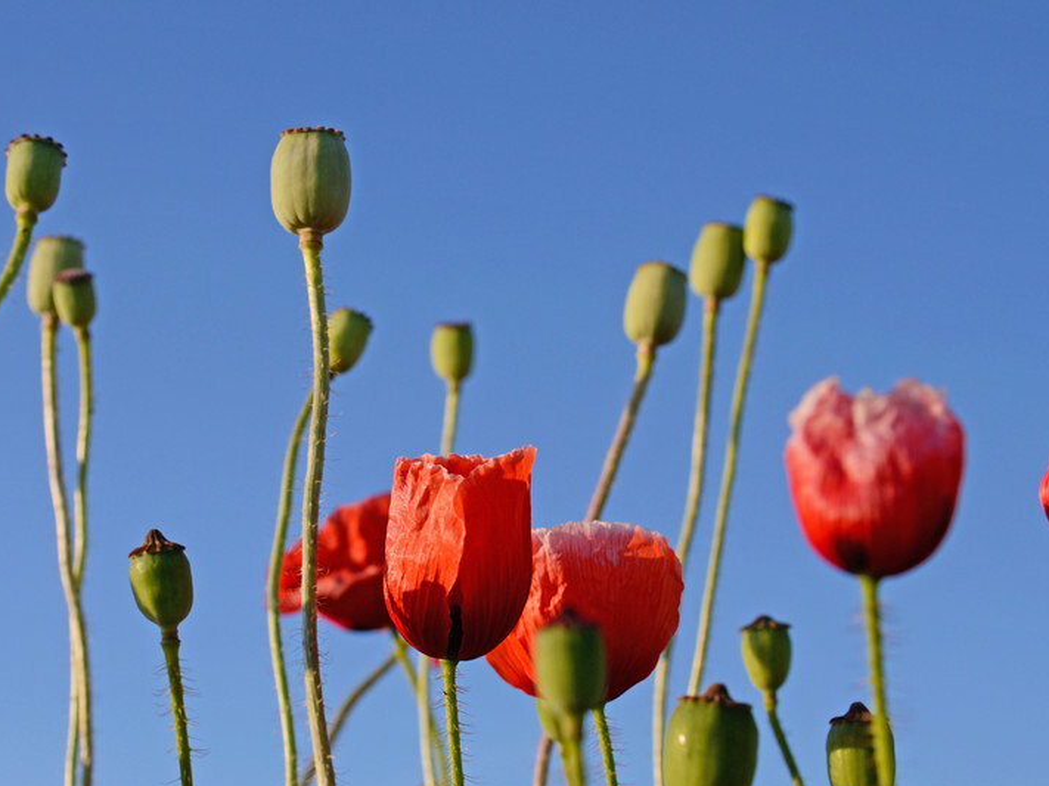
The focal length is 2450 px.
(1) Quick one: is the red poppy flower @ (458, 550) under 10 mm wide? True or false?
Solution: false
(2) distance the red poppy flower @ (458, 550) and the green seed pod @ (708, 754)
Answer in millimetres. Leave out the unit.
Solution: 65
(3) Estimate the camera's range to the red poppy flower @ (458, 550). Answer in millimetres. Leave out the unit.
Solution: 391
